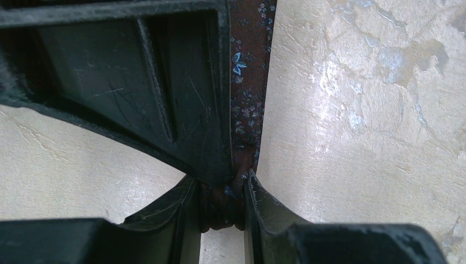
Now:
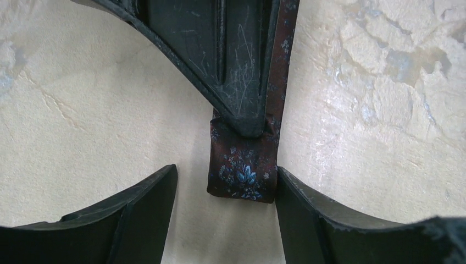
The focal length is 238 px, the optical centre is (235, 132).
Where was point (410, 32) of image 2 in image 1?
[404, 23]
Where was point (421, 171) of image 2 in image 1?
[408, 177]
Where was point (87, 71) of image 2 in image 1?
hidden
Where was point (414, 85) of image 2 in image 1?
[406, 85]
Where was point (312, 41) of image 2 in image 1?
[296, 43]
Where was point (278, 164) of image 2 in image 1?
[263, 179]
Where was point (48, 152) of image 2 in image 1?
[35, 184]
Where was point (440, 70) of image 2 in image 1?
[436, 66]
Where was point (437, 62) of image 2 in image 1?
[433, 57]
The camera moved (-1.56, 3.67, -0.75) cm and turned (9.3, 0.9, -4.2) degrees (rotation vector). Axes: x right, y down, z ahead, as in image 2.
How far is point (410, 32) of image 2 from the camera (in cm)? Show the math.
Match in image 1: (404, 23)
Lens distortion: small
With the camera's turn undone = (404, 23) rotated by (-9.3, -0.9, 4.2) degrees = (395, 79)
Parallax in y = 79 − 32 = 47 px
Pixels from centre = 79 − 132 = -53 px
Depth = (focal length × move down − pixels from centre × move ahead) ÷ parallax = (238 × 3.67 − (-53) × (-0.75)) ÷ 47 = (873.46 − 39.75) ÷ 47 = 833.71 ÷ 47 = 17.7 cm
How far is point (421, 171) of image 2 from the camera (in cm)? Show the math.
Match in image 1: (408, 177)
Lens distortion: small
With the camera's turn undone = (408, 177) rotated by (-9.3, -0.9, 4.2) degrees = (405, 231)
Parallax in y = 231 − 171 = 60 px
Pixels from centre = 231 − 132 = 99 px
Depth = (focal length × move down − pixels from centre × move ahead) ÷ parallax = (238 × 3.67 − 99 × (-0.75)) ÷ 60 = (873.46 − (-74.25)) ÷ 60 = 947.71 ÷ 60 = 15.8 cm
